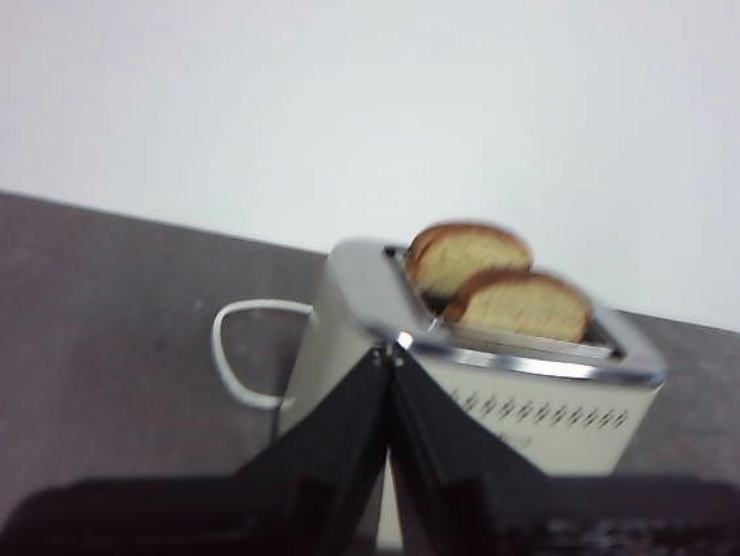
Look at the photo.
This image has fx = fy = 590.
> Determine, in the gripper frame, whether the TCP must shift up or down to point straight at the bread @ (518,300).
Down
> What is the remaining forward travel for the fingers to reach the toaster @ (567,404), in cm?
22.0 centimetres
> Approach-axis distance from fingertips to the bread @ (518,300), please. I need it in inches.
9.6 inches
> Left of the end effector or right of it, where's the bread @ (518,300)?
Right
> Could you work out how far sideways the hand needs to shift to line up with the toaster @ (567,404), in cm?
Right: 12.1 centimetres
